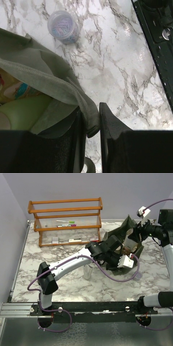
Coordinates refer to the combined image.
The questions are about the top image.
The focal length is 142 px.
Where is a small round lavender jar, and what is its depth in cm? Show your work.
Position in the image: (63, 27)
Edges: (54, 37), (73, 18)
Span in pixels = sqrt((73 - 54)^2 + (37 - 18)^2) = 27 px
Physical span: about 5.7 cm
Distance = focal length * physical span / span in pixels = 142 * 5.7 / 27 = 30.0 cm
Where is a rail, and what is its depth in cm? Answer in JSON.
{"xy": [170, 54], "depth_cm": 32.9}
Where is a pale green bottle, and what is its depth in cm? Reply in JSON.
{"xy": [22, 113], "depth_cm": 25.2}
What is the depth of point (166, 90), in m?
0.334
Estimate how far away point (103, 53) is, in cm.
34.6
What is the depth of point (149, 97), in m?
0.339
